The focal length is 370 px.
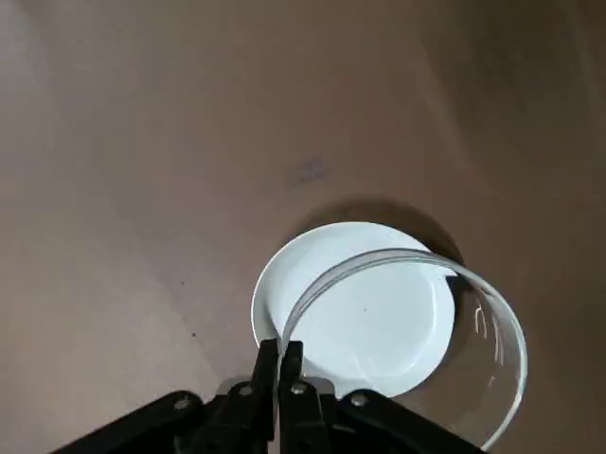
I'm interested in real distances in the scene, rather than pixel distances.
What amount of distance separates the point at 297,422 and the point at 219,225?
0.264 metres

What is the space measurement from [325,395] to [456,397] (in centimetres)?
30.8

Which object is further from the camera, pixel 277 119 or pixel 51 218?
pixel 51 218

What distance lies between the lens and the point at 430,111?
29.5 centimetres

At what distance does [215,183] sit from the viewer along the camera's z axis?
325 millimetres

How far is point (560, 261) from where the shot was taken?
31.8 cm

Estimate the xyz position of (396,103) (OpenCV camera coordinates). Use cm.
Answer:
(7.4, -10.1, 29.6)

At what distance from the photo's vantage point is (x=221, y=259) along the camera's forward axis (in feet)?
1.129

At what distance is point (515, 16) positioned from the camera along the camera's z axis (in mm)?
272

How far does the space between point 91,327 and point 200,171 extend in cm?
20.6

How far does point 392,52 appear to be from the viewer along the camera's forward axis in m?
0.286

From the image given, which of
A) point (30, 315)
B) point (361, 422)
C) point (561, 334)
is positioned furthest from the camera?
point (30, 315)

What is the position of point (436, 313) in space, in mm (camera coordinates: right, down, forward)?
(121, 77, 333)

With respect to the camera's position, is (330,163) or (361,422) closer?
(361,422)

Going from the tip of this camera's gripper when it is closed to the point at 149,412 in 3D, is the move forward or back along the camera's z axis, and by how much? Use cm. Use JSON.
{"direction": "back", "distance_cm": 5.7}

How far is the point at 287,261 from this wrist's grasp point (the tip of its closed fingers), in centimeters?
17.7

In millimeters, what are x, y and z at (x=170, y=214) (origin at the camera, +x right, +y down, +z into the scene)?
(-122, -13, 336)

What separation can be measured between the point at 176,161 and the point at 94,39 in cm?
11.7

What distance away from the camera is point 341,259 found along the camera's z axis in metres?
0.332

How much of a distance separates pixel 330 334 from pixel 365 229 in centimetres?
11.3

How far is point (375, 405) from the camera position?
9.9 centimetres

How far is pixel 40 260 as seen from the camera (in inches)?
14.17

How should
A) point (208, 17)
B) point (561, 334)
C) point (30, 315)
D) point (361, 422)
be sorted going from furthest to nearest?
point (30, 315) > point (561, 334) > point (208, 17) > point (361, 422)

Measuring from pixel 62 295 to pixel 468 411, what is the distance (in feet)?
1.382

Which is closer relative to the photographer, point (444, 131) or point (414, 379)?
point (444, 131)

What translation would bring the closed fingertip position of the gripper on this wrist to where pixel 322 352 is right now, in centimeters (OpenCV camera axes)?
(2.6, 6.7, 20.4)

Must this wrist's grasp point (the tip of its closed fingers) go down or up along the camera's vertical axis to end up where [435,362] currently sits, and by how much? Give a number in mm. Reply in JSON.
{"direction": "down", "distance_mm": 69}
